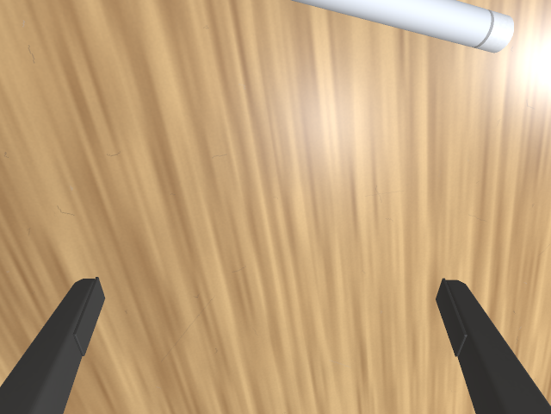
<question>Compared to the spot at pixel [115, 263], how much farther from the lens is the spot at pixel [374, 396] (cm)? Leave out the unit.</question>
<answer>5.6</answer>
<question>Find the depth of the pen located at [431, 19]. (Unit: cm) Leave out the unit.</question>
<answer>12.8</answer>
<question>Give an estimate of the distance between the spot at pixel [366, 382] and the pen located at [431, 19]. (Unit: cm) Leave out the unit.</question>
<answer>14.5</answer>
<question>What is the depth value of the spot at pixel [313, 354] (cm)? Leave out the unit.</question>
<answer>18.7</answer>
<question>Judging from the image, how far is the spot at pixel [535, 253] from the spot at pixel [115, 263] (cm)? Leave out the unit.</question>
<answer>16.1</answer>
